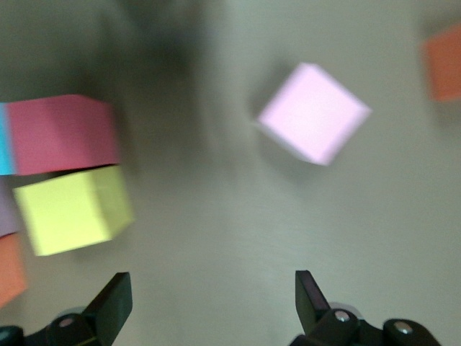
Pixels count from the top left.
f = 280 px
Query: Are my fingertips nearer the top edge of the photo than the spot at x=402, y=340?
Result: Yes.
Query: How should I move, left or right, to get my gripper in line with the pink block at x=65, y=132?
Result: From what I can see, left.
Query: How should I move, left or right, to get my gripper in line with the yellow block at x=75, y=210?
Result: From what I can see, left.
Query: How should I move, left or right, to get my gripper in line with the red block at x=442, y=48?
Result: From what I can see, right.
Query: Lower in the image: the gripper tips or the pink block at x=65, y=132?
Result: In the image, the gripper tips appear lower than the pink block at x=65, y=132.
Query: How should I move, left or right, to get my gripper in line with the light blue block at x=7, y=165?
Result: From what I can see, left.
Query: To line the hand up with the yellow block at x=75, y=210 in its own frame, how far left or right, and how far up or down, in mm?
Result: The in-plane displacement from the gripper axis to the yellow block at x=75, y=210 amounts to 117 mm left and 22 mm up.
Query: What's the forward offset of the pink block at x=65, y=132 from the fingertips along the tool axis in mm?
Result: Still 72 mm.
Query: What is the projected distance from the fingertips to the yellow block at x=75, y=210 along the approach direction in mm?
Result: It's 68 mm.
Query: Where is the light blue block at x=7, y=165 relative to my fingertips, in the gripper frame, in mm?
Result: You'd move 173 mm left, 59 mm up and 72 mm forward.
